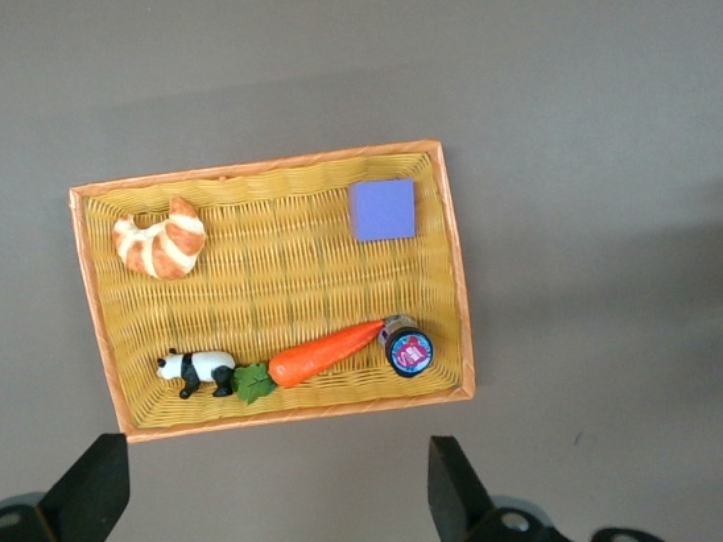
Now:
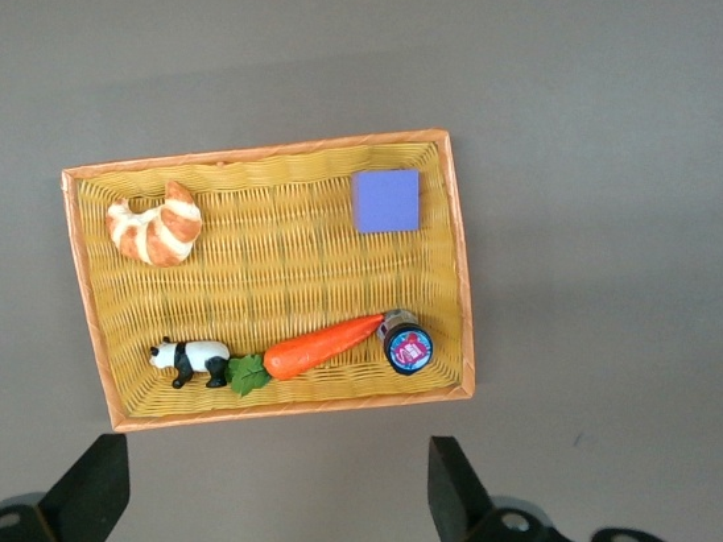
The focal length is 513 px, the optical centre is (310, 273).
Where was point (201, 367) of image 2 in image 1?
[207, 377]
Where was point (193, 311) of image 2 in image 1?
[198, 323]
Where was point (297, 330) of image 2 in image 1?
[300, 338]
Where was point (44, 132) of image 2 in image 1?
[50, 153]
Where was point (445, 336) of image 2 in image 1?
[444, 339]
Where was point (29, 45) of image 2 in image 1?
[36, 70]
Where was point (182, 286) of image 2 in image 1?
[187, 299]
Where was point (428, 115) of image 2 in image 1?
[420, 127]
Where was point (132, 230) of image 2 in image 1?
[138, 244]
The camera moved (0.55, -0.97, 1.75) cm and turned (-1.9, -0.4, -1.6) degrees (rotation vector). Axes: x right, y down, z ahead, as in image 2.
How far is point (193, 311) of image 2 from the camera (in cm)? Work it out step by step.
Match in image 1: (198, 323)
Lens distortion: small
Corrected for the turn = (198, 323) rotated by (1.9, 0.4, 1.6) degrees = (201, 303)
Disparity in x = 201 - 193 = 8 px, too small to triangulate
Depth ≈ 59.1 cm
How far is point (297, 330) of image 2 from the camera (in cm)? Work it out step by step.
Match in image 1: (300, 338)
Lens distortion: small
Corrected for the turn = (300, 338) rotated by (1.9, 0.4, 1.6) degrees = (302, 321)
Disparity in y = 321 - 330 = -9 px, too small to triangulate
Depth ≈ 59.2 cm
